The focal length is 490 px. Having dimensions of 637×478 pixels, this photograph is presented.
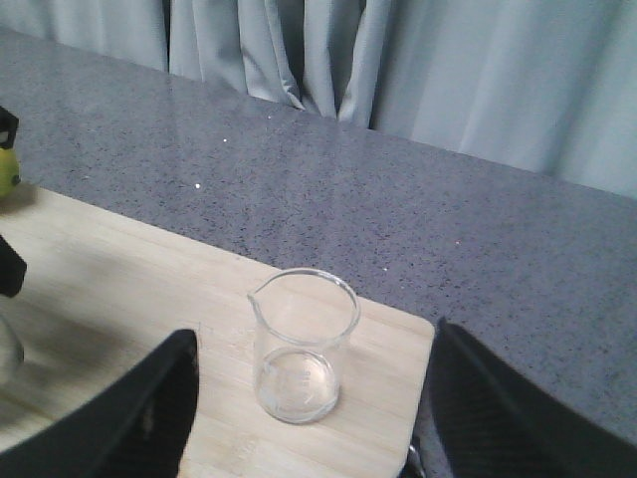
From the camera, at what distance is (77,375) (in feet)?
0.813

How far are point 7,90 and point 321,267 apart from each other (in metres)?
0.439

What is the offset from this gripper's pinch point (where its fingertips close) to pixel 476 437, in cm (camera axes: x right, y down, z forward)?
(2.8, 0.7, -2.6)

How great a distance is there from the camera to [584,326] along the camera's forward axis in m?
0.351

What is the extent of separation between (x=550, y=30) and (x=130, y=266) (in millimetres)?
445

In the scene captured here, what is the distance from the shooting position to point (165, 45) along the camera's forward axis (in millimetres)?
659

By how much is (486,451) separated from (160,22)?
0.679 metres

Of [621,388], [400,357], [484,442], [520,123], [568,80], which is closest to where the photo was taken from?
[484,442]

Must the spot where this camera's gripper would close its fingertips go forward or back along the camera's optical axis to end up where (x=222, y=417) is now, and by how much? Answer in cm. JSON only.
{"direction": "forward", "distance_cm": 11.9}

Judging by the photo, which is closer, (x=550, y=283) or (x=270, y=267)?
(x=270, y=267)

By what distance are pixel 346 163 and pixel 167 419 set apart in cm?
44.1

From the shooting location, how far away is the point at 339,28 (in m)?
0.553

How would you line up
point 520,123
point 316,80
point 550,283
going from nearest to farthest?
point 550,283 → point 520,123 → point 316,80

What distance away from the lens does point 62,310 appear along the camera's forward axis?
282 millimetres

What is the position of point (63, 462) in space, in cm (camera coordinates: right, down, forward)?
(-3.4, 3.1, 6.5)

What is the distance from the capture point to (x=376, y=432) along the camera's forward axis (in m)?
0.239

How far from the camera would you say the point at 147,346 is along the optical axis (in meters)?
0.269

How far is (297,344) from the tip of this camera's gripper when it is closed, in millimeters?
90

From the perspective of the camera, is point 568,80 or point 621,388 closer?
point 621,388

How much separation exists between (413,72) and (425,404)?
1.378ft

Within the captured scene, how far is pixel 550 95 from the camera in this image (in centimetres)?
51.5

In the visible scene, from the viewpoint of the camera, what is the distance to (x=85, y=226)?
1.130ft

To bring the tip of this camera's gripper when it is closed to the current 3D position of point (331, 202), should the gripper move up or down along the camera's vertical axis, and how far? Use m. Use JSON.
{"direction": "up", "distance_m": 0.055}

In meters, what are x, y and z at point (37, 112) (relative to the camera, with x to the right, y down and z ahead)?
(-0.299, -0.122, 0.517)

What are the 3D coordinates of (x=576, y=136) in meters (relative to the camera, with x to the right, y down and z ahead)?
(0.281, -0.100, 0.541)

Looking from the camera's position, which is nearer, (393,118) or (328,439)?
(328,439)

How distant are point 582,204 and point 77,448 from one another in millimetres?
536
